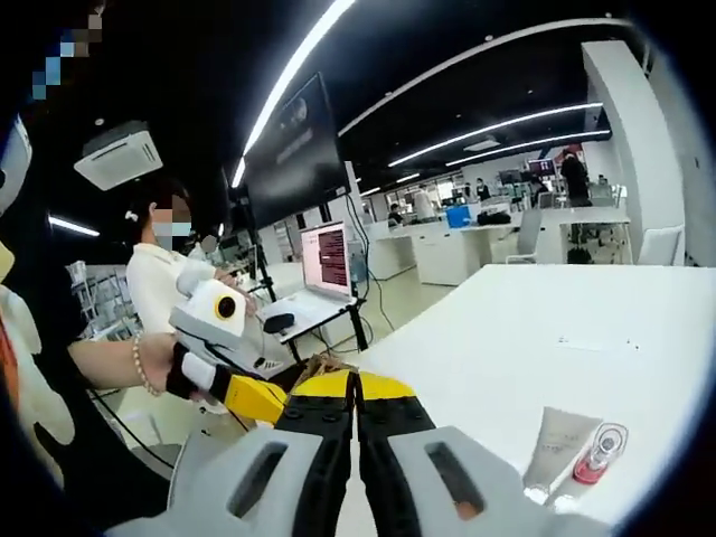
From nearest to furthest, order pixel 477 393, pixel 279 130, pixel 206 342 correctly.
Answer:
pixel 206 342 < pixel 477 393 < pixel 279 130

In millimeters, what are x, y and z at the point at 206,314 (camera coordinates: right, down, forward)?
(-146, 45, 196)

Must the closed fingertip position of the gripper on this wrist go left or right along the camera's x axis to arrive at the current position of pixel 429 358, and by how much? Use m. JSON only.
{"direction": "right", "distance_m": 0.173}

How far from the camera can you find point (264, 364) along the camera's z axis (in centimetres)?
160.4

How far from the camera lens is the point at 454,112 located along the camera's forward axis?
122.70 inches

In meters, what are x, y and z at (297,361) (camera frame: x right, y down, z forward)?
(-0.464, 0.740, 1.748)

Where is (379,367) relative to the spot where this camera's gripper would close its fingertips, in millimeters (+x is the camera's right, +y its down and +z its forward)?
(51, 195, 437)

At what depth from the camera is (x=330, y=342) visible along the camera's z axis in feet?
7.420

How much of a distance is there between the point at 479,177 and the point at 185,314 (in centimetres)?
582.9

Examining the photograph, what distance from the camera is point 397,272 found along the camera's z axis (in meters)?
3.985

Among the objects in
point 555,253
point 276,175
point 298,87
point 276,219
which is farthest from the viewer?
point 298,87

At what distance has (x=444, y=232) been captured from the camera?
2.726 metres

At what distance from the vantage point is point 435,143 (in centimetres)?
427.5

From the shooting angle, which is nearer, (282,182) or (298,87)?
(282,182)

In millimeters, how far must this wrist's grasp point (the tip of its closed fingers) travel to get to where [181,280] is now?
216

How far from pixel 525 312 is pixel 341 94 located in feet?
9.941

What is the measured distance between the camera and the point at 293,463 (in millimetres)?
45

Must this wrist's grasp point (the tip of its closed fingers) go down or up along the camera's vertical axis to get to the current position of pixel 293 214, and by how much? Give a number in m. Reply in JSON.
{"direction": "up", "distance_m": 0.224}

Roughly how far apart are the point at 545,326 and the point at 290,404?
2.172 feet

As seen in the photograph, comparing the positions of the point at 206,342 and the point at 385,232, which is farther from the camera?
the point at 385,232

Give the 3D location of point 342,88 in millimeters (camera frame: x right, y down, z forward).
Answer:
(-150, -2191, 2262)

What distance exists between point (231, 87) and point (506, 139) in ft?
17.246

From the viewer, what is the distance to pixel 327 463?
48 millimetres

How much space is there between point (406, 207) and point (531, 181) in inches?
111.10

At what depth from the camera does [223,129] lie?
2.170 meters

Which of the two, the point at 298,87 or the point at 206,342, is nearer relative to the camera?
the point at 206,342

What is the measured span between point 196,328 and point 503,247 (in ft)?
10.495
